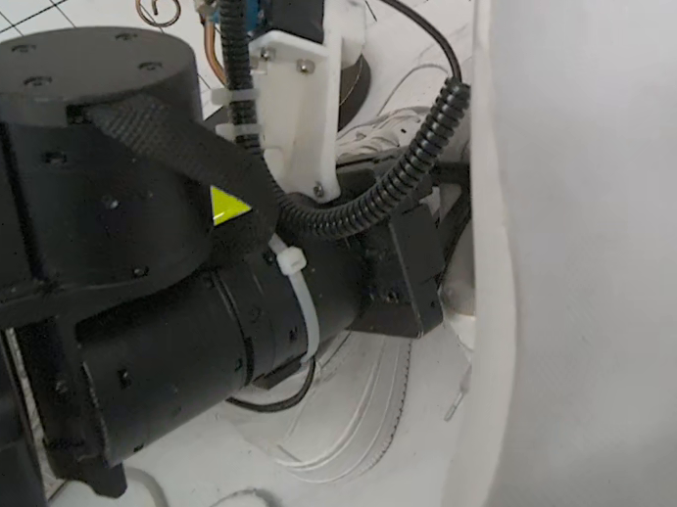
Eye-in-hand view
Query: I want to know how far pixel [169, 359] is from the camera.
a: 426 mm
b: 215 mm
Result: b
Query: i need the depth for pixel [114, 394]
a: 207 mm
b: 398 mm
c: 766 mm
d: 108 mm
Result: a
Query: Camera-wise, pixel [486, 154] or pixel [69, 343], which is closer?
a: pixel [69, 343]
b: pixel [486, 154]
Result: b
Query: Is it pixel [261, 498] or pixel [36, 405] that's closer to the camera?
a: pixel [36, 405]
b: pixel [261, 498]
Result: a
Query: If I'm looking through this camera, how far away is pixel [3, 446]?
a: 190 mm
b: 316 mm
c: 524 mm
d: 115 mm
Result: a
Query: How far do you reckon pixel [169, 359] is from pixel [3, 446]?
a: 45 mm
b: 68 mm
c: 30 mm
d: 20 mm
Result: a
